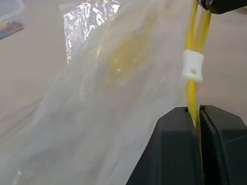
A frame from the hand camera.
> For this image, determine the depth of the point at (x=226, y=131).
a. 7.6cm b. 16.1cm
a
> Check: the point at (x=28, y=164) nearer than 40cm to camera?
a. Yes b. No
a
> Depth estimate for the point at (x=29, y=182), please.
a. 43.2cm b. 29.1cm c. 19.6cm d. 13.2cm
c
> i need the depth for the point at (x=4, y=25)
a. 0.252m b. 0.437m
b
